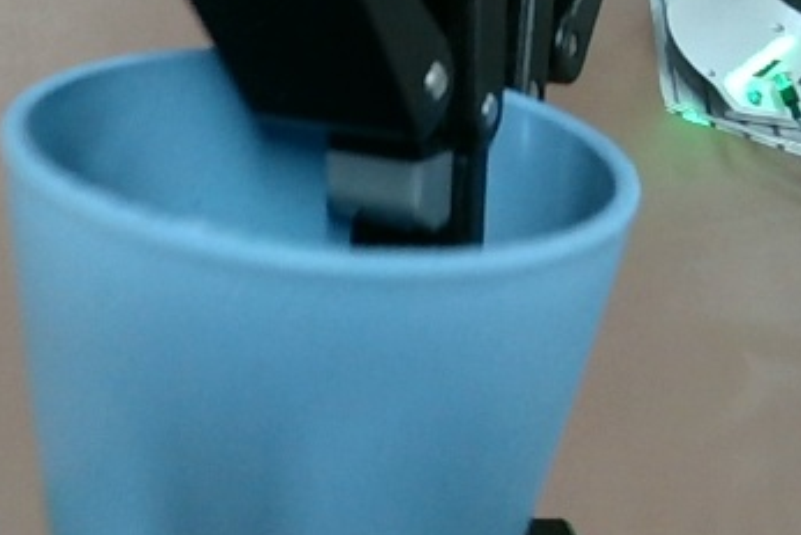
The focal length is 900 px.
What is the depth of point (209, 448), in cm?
13.2
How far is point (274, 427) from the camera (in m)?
0.129
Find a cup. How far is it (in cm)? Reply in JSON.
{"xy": [299, 429], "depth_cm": 12.9}
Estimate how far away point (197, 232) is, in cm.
11.9
